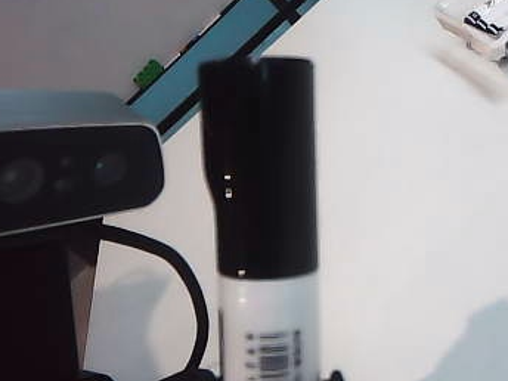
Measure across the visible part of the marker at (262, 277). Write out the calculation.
Real size ≈ 1.5 cm
Edge pixels: (218, 279), (317, 276)
Size in the image = √((317 - 218)² + (279 - 276)²) = 99 px
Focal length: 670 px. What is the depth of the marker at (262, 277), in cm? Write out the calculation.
Distance = focal length × real size / size in the image = 670 × 1.5 / 99 = 10.2 cm
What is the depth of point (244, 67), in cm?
9.8
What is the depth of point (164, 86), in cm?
259.3
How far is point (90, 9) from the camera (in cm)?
219.8
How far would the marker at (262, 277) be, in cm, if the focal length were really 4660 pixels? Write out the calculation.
Distance = focal length × real size / size in the image = 4660 × 1.5 / 99 = 70.6 cm
